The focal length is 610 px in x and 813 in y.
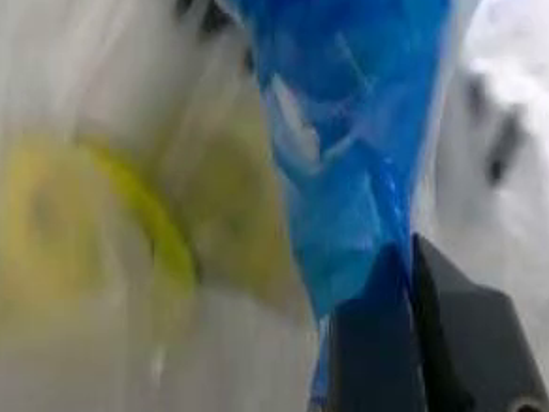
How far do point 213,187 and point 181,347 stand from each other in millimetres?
79

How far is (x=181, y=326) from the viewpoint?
34.3cm

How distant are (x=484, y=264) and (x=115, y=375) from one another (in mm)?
202

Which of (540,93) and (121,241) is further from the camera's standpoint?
(121,241)

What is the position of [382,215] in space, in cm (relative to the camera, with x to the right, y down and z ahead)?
(2.4, 0.2, 13.3)

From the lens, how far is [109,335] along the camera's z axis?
1.100ft

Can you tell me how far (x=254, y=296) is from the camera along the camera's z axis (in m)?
0.324

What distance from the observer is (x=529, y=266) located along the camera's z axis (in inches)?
9.92

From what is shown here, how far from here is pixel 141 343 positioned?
13.37 inches

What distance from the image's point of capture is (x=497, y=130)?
0.250m

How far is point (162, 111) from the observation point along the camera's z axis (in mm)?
301

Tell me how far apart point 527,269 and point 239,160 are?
0.143 metres

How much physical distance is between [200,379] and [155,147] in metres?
0.114

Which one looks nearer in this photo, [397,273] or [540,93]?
[397,273]

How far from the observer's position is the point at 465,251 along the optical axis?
0.854 feet

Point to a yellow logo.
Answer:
(59,222)

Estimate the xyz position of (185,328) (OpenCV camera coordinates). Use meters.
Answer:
(-0.048, 0.051, 0.343)

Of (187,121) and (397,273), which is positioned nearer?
(397,273)
